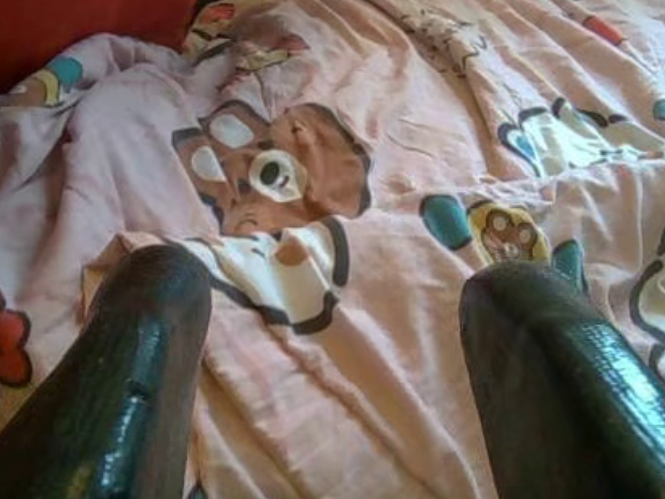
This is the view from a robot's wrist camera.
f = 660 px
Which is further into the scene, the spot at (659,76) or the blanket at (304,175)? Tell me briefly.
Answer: Looks like the spot at (659,76).
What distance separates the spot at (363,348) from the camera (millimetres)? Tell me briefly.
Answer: 374 millimetres, roughly.
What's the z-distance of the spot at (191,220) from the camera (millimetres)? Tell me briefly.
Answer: About 447 millimetres from the camera.
